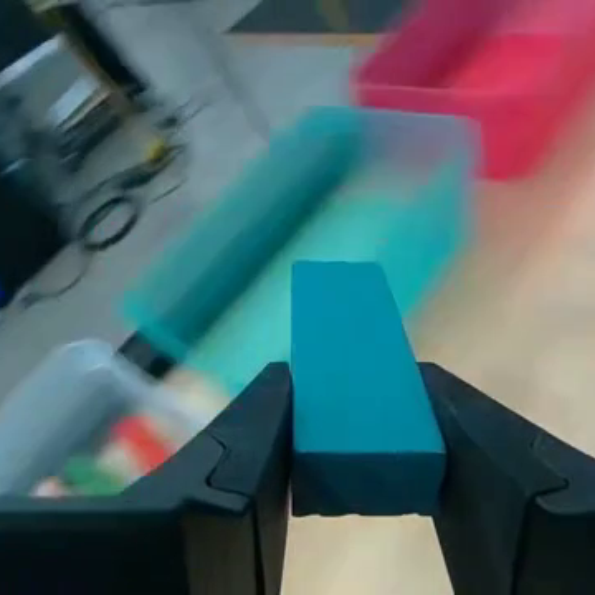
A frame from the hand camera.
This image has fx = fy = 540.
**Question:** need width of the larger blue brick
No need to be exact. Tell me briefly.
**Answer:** Best guess: 23 millimetres.

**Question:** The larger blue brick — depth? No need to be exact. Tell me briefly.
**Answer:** Depth: 83 millimetres.

